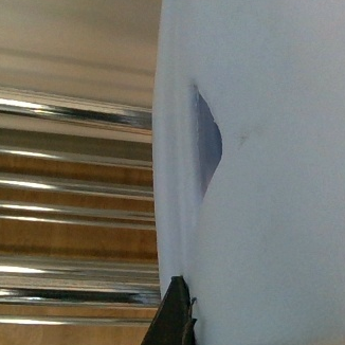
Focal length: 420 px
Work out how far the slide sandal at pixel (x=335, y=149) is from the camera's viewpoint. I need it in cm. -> 6.9 centimeters or so.
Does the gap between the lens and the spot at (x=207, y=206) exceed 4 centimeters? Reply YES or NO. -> YES
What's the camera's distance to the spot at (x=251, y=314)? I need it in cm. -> I'd estimate 6.7 centimeters.
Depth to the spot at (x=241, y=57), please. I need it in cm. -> About 8.8 centimeters from the camera.
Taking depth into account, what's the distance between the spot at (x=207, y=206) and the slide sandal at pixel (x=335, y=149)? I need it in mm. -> Estimated: 26 millimeters.
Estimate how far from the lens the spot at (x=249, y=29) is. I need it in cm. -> Estimated at 8.9 centimeters.
